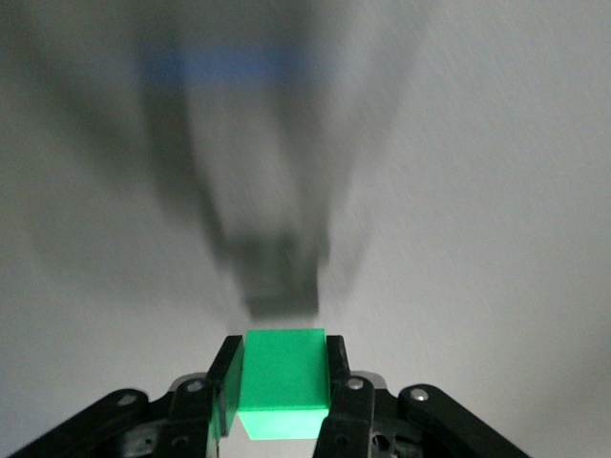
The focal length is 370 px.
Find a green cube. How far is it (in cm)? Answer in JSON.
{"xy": [284, 401], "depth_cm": 13.1}
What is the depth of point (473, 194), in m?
0.146
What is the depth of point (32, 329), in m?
0.183
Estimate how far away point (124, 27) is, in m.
0.110
